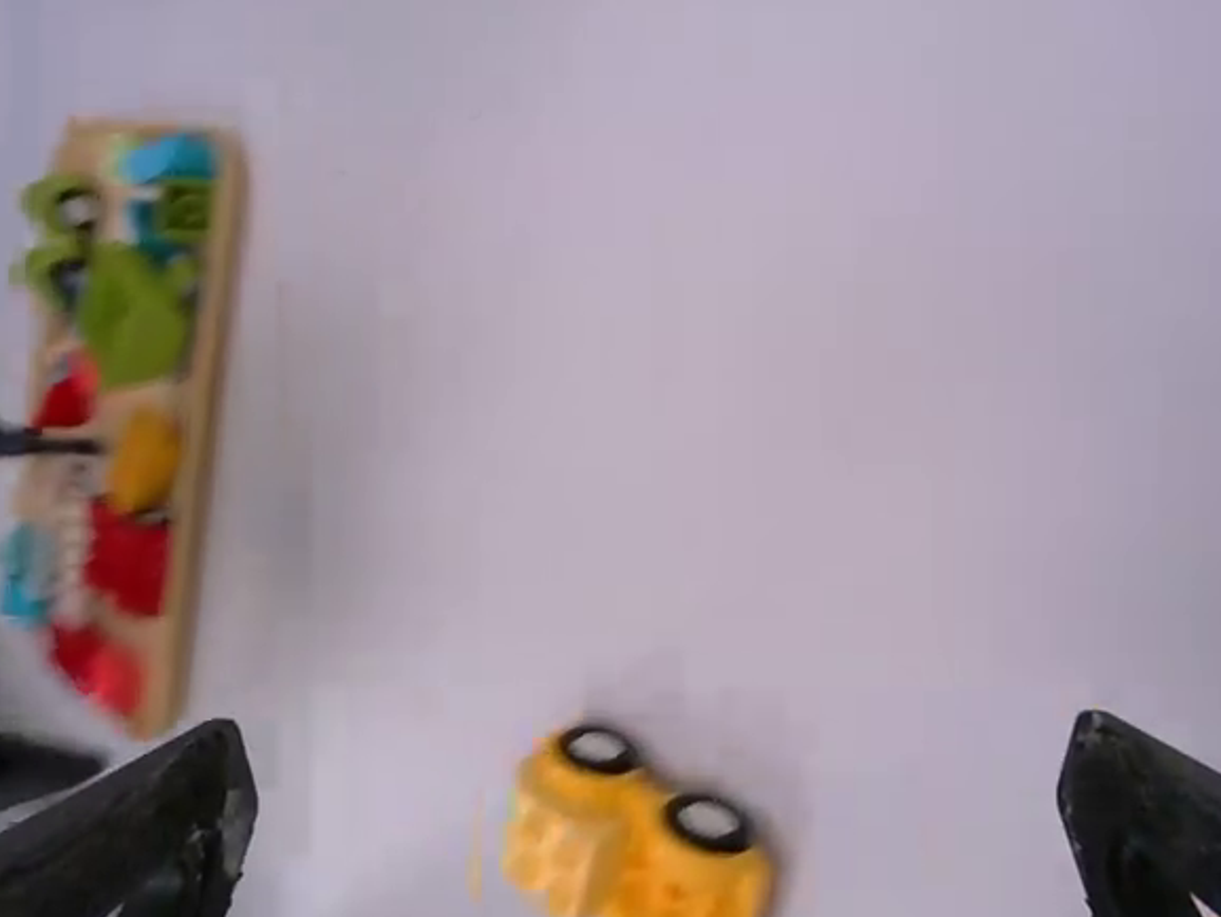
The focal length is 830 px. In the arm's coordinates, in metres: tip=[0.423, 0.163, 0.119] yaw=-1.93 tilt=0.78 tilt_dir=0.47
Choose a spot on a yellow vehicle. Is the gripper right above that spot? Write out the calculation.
Yellow vehicle: at (653, 861)
Spot straight below the gripper: (1000, 608)
Gap right in the image ≈ -0.102 m
Gap up in the image ≈ -0.085 m
Image right, in the arm's axes = (cos(yaw), sin(yaw)) = (cos(-1.93), sin(-1.93)) = (-0.352, -0.936)
Image up, in the arm's axes = (-sin(yaw), cos(yaw)) = (0.936, -0.352)
Move = gap right × image right + gap up × image up = -0.102 × (-0.352, -0.936) + (-0.085) × (0.936, -0.352) = (-0.044, 0.125) m
New position = tip + move = (0.423, 0.163) + (-0.044, 0.125) = (0.379, 0.288) m
Distance to move = √((-0.044)² + 0.125²) = 0.133 m
Lined up (within 0.02 m)? 0.133 ≥ 0.02, so no
